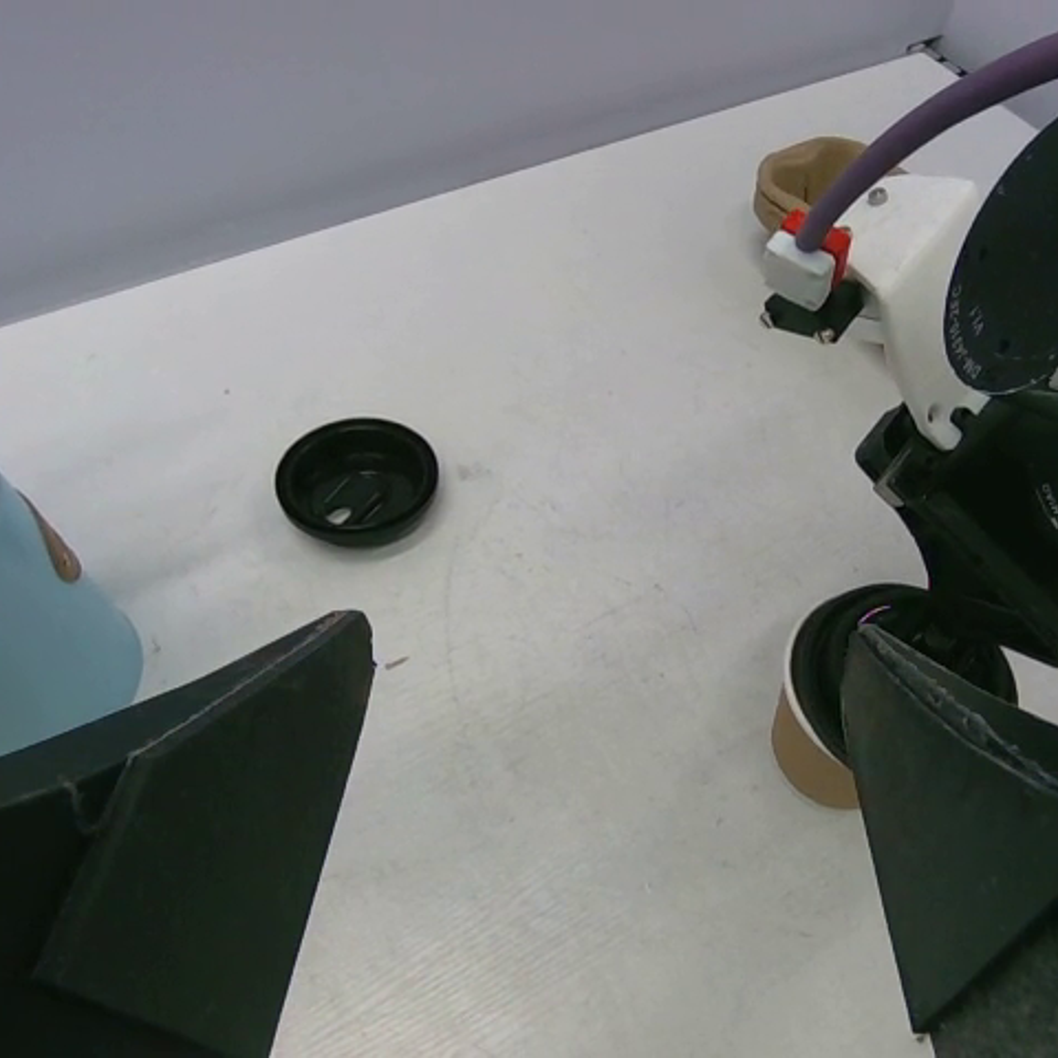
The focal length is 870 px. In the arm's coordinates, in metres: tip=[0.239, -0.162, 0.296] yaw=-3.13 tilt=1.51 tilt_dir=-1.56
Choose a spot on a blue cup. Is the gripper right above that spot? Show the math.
Blue cup: pixel (36, 655)
Spot straight below the gripper: (580, 954)
Error right in the picture ≈ -0.235 m
Error up in the picture ≈ 0.094 m
Picture right, in the arm's axes = (cos(yaw), sin(yaw)) = (cos(-3.13), sin(-3.13)) = (-1.000, -0.012)
Picture up, in the arm's axes = (-sin(yaw), cos(yaw)) = (0.012, -1.000)
Move = error right · picture right + error up · picture up = -0.235 · (-1.000, -0.012) + 0.094 · (0.012, -1.000) = (0.236, -0.091) m
Target = tip + move = (0.239, -0.162) + (0.236, -0.091) = (0.475, -0.253) m
Distance to move = √(0.236² + (-0.091)²) = 0.253 m
Lined up (within 0.02 m)? 0.253 ≥ 0.02, so no
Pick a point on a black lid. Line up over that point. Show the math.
Black lid: pixel (355, 483)
Spot straight below the gripper: (580, 954)
Error right in the picture ≈ -0.143 m
Error up in the picture ≈ 0.246 m
Picture right, in the arm's axes = (cos(yaw), sin(yaw)) = (cos(-3.13), sin(-3.13)) = (-1.000, -0.012)
Picture up, in the arm's axes = (-sin(yaw), cos(yaw)) = (0.012, -1.000)
Move = error right · picture right + error up · picture up = -0.143 · (-1.000, -0.012) + 0.246 · (0.012, -1.000) = (0.146, -0.244) m
Target = tip + move = (0.239, -0.162) + (0.146, -0.244) = (0.385, -0.406) m
Distance to move = √(0.146² + (-0.244)²) = 0.284 m
Lined up before the move (within 0.02 m)? 0.284 ≥ 0.02, so no
